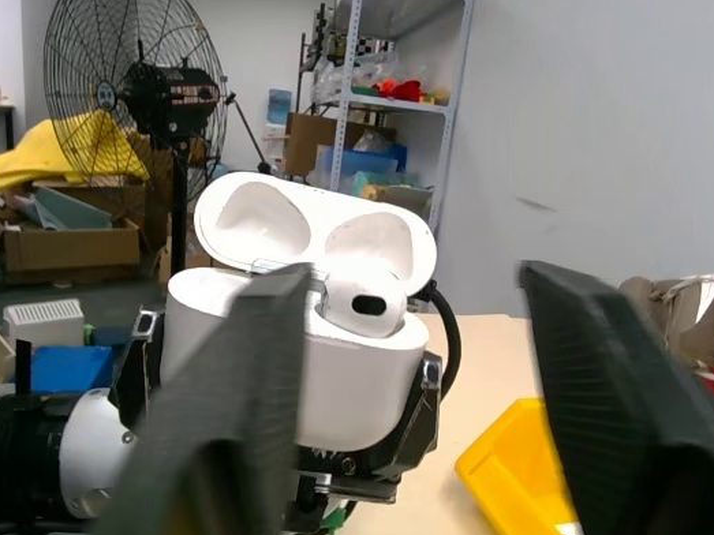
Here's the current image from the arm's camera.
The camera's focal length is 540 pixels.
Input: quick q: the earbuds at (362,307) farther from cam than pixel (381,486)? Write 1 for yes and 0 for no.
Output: 0
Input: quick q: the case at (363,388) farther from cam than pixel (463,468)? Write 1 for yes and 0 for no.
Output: 0
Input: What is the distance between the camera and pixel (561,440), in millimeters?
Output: about 82 mm
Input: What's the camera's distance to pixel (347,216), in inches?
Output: about 6.3 in
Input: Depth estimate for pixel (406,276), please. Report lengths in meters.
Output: about 0.172 m
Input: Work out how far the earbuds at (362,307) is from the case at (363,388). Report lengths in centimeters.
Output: about 2.3 cm
